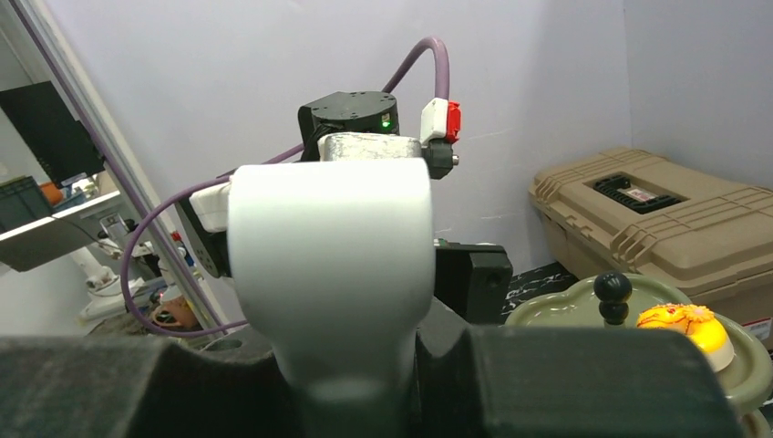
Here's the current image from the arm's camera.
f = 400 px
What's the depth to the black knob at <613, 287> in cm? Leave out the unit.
32.9

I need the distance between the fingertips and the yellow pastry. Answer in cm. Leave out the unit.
31.5

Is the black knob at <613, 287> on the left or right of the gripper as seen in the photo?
right

